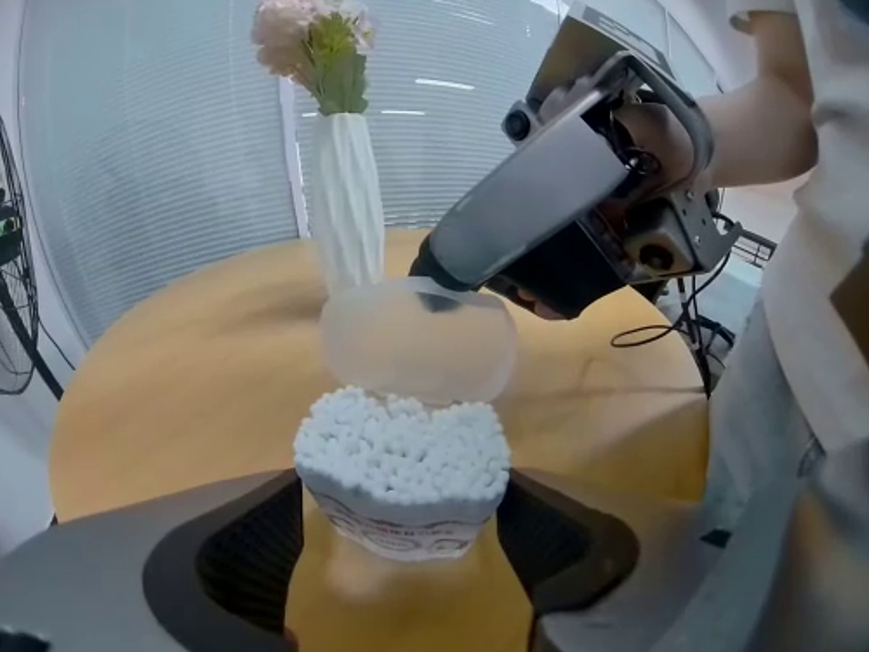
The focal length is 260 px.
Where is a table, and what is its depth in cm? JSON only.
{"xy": [164, 399], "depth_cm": 18.8}
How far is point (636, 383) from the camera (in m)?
0.19
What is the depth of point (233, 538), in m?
0.04
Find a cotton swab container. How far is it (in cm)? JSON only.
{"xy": [405, 479], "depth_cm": 6.3}
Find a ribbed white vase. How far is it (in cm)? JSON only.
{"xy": [344, 211], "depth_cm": 21.9}
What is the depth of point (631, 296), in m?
0.35
